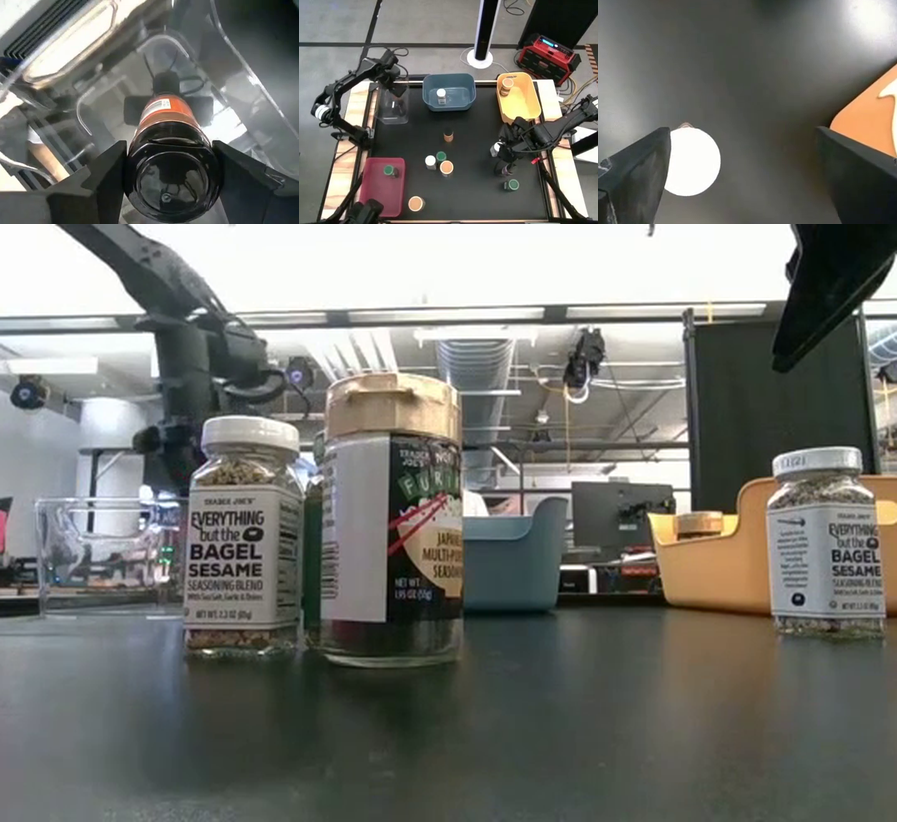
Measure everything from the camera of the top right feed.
For the tool tip to get to the white-lidded jar at column 688, row 163, move it 3.5cm left, 4.5cm down and 4.8cm forward.
